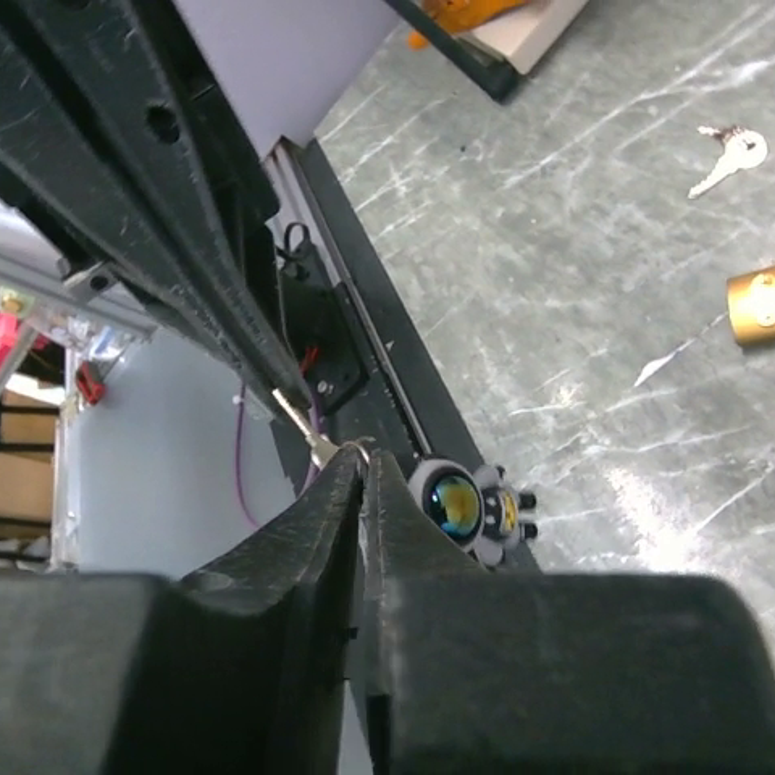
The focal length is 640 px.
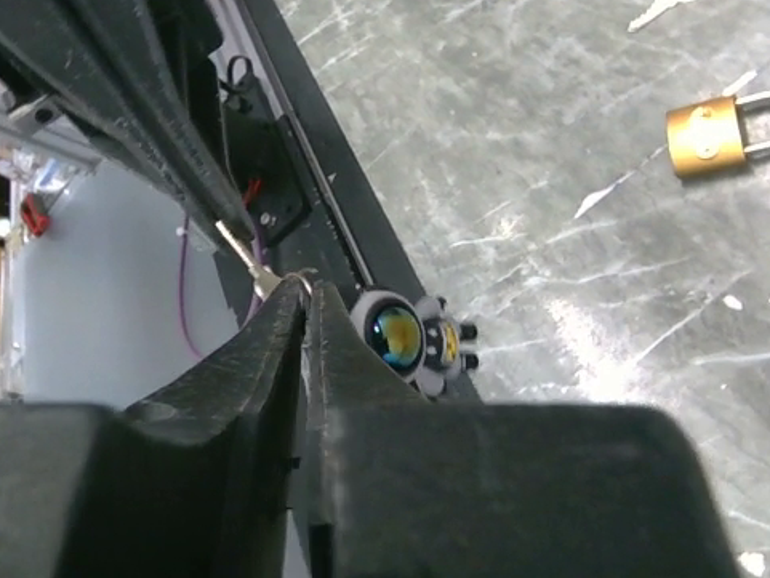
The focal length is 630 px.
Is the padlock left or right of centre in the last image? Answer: Right.
